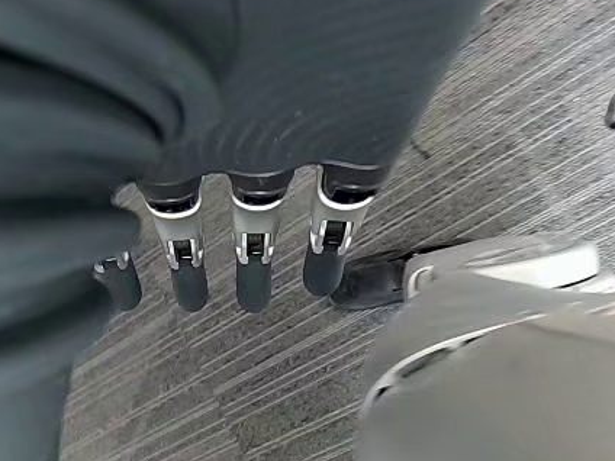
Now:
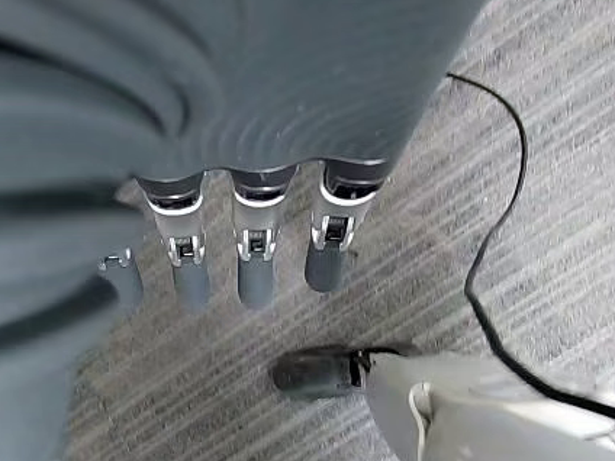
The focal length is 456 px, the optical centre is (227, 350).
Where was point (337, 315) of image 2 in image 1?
[398, 219]
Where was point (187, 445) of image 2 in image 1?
[239, 340]
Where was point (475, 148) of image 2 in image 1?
[570, 43]
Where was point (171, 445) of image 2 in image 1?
[224, 339]
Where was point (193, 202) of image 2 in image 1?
on the gripper
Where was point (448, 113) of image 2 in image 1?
[546, 2]
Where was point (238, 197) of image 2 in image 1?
on the gripper
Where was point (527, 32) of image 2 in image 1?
out of view
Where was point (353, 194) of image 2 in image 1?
on the gripper
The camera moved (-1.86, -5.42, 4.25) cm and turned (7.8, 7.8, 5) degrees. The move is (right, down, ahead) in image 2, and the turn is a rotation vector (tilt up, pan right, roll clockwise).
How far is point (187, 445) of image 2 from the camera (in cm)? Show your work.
Match in image 1: (239, 340)
Lens distortion: small
Without the rotation = (239, 340) rotated by (-7.8, -7.8, -5) degrees = (178, 404)
Disparity in y = 404 − 445 = -41 px
Pixels from centre = 404 − 350 = 54 px
Depth = (focal length × move down − pixels from centre × move ahead) ÷ disparity = (456 × (-5.42) − 54 × 4.25) ÷ (-41) = (-2471.52 − 229.5) ÷ (-41) = -2701.02 ÷ (-41) = 65.9 cm
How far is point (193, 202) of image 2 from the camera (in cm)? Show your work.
Match in image 1: it moves with the camera, so can't triangulate
Depth ≈ 15.7 cm
